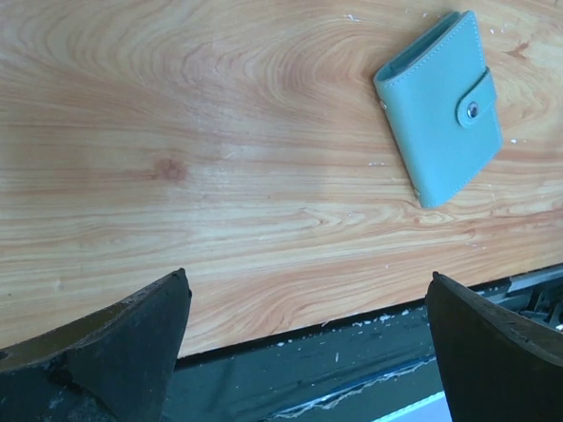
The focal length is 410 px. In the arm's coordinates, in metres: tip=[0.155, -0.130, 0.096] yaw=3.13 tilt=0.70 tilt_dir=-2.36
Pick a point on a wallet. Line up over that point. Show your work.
Wallet: at (434, 85)
Spot straight below the gripper: (221, 204)
Offset right in the picture ≈ 0.125 m
Offset up in the picture ≈ 0.059 m
Picture right, in the arm's axes = (cos(yaw), sin(yaw)) = (cos(3.13), sin(3.13)) = (-1.000, 0.012)
Picture up, in the arm's axes = (-sin(yaw), cos(yaw)) = (-0.012, -1.000)
Move = offset right · picture right + offset up · picture up = 0.125 · (-1.000, 0.012) + 0.059 · (-0.012, -1.000) = (-0.126, -0.057) m
Target = tip + move = (0.155, -0.130) + (-0.126, -0.057) = (0.029, -0.187) m
Length of the move = √((-0.126)² + (-0.057)²) = 0.138 m
Lined up before the move (within 0.02 m)? 0.138 ≥ 0.02, so no
